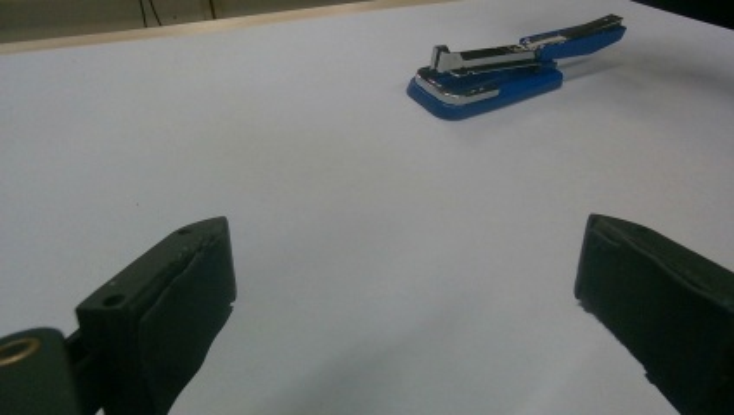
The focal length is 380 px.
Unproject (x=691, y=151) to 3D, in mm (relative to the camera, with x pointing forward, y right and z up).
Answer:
(260, 228, 39)

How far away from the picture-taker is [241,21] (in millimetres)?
443

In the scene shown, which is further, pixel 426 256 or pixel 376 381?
pixel 426 256

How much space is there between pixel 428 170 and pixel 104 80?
0.824 feet

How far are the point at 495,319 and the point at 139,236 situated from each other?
16.5 centimetres

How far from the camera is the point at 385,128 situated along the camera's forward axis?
255 mm

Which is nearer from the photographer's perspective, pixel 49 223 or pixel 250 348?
pixel 250 348

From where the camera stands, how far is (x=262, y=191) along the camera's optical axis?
0.202 m

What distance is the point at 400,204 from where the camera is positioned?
20.2cm

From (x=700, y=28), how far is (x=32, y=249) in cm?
67.5

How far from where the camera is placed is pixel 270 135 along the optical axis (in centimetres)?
24.0

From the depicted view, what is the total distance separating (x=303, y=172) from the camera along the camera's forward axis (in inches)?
8.52

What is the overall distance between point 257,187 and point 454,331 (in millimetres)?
125

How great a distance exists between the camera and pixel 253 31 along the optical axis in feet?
1.204

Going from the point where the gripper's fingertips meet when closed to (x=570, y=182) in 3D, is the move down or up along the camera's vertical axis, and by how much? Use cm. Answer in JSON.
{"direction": "up", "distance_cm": 2.1}

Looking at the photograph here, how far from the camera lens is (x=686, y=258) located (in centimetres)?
6.9

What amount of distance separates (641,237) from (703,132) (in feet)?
0.951

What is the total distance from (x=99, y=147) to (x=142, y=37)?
0.756 ft

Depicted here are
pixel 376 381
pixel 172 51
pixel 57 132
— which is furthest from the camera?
pixel 172 51

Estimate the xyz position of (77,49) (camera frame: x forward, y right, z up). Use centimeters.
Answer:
(31.4, -24.4, 13.4)

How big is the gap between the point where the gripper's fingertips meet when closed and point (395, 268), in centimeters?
6.3

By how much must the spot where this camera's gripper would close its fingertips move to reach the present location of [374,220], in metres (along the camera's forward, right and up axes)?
(0.080, -0.006, 0.000)

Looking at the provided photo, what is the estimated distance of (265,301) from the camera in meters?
0.155

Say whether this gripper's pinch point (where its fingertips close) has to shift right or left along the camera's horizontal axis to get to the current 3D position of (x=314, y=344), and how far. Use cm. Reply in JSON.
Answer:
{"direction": "left", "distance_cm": 3.0}

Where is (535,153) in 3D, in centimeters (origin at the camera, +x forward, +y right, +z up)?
(24.5, 11.1, 3.5)

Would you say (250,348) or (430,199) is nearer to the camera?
(250,348)

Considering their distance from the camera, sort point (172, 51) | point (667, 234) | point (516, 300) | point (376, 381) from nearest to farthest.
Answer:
point (376, 381)
point (516, 300)
point (667, 234)
point (172, 51)
